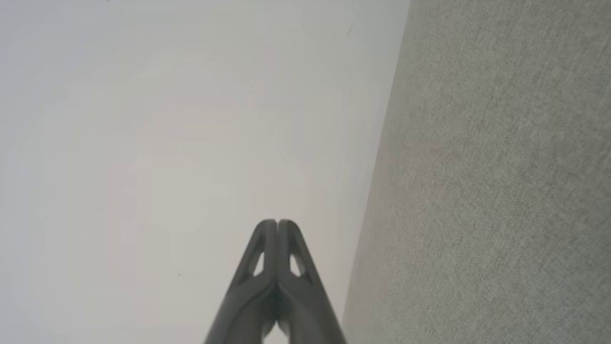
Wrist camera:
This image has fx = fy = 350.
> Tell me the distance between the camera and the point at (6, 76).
around 42.5 centimeters
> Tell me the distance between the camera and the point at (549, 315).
around 16.3 centimeters
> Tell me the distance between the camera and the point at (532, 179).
around 17.2 centimeters
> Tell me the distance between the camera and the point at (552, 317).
around 16.1 centimeters
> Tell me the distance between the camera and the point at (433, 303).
around 26.2 centimeters
